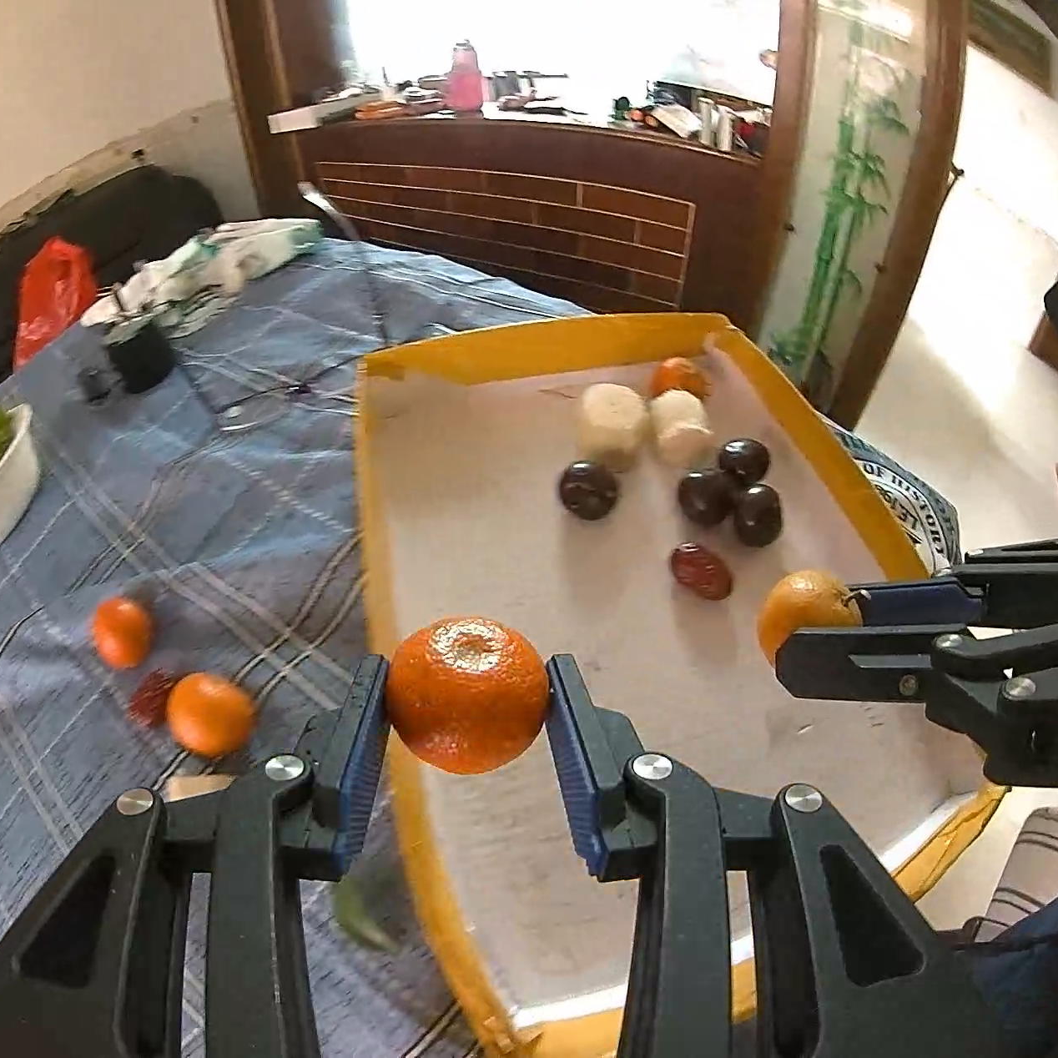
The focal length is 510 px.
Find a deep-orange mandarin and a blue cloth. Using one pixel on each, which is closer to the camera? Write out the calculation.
Deep-orange mandarin: pixel (466, 692), depth ≈ 9.9 cm
Blue cloth: pixel (137, 507), depth ≈ 28.0 cm
Depths: 9.9 < 28.0
Answer: deep-orange mandarin
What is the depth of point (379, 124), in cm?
84.3
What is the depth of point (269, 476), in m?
0.282
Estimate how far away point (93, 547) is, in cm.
26.6
